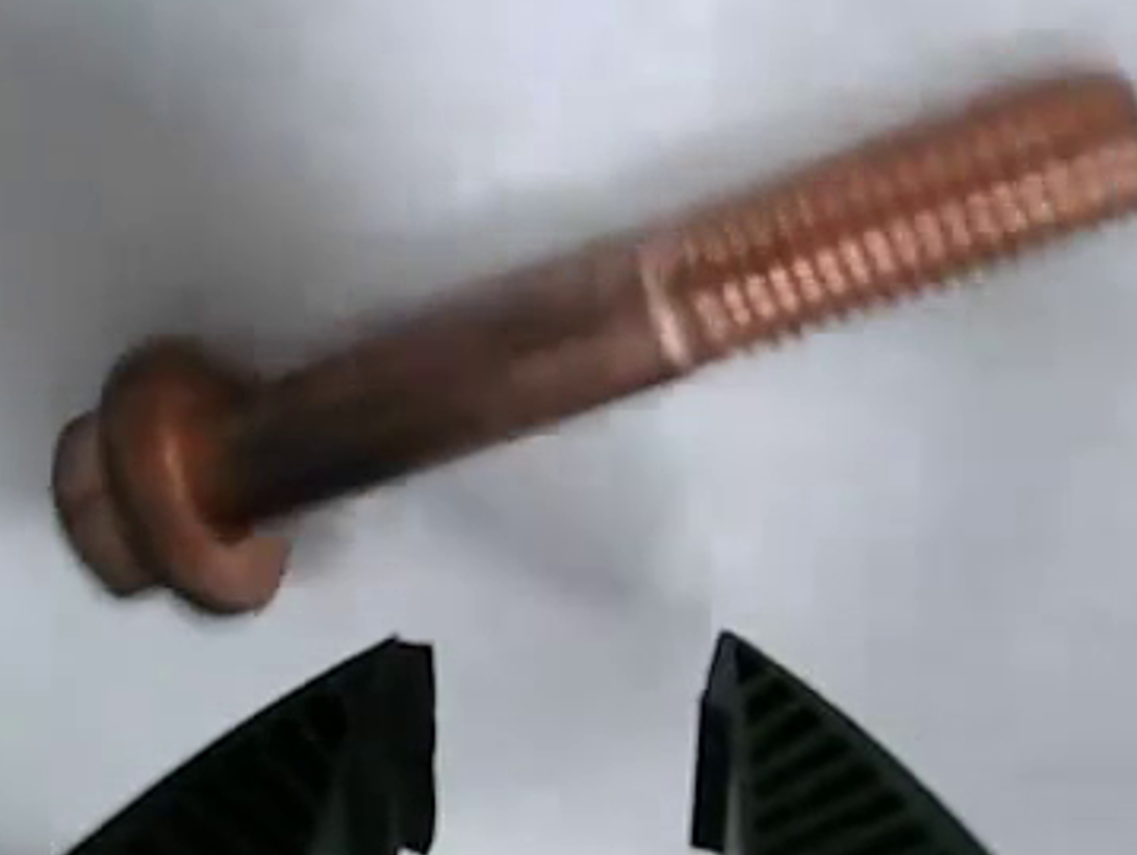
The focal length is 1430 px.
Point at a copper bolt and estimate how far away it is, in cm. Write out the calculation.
Location: (605, 344)
Endpoints: (68, 536), (1103, 71)
Apparent span = √((1103 − 68)² + (536 − 71)²) = 1135 px
Physical span ≈ 9.4 cm
Distance = focal length × physical span / apparent span = 1430 × 9.4 / 1135 = 11.8 cm
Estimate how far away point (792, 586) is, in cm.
14.6
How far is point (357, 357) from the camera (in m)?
0.123
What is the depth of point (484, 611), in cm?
15.4
